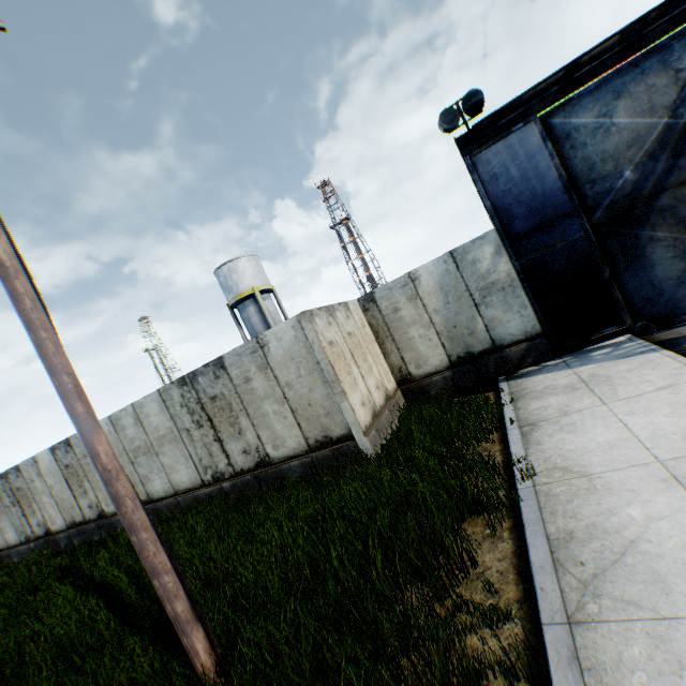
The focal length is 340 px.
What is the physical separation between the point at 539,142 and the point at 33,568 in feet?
65.5

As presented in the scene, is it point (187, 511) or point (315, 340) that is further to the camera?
point (187, 511)

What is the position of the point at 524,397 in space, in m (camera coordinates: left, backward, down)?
(-3.83, -7.22, 1.14)

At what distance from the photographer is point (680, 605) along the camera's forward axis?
2.48 metres

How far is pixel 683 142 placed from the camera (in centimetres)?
712

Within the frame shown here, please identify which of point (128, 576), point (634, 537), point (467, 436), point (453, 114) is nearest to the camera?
point (634, 537)

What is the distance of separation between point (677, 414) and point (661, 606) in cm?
301

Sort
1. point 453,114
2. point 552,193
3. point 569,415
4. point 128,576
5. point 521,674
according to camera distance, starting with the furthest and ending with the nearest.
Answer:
1. point 453,114
2. point 552,193
3. point 128,576
4. point 569,415
5. point 521,674

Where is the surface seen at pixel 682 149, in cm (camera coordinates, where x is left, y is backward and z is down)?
(-707, -715, -403)

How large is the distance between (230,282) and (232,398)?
22.3m

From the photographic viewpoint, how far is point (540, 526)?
3.74 metres

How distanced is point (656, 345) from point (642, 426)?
3833mm

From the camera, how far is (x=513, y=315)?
881cm

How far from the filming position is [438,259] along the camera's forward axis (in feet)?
30.2

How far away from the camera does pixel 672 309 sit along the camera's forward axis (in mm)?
7727

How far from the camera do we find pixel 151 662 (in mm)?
4020

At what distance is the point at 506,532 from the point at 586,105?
29.4 feet

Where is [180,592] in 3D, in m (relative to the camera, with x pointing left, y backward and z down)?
(1.73, -3.66, 2.66)

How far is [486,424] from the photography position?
21.8ft

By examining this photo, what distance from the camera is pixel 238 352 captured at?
319 inches

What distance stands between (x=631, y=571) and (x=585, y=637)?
0.73 meters

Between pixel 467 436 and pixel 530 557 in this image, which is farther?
pixel 467 436

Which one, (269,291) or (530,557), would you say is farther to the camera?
(269,291)
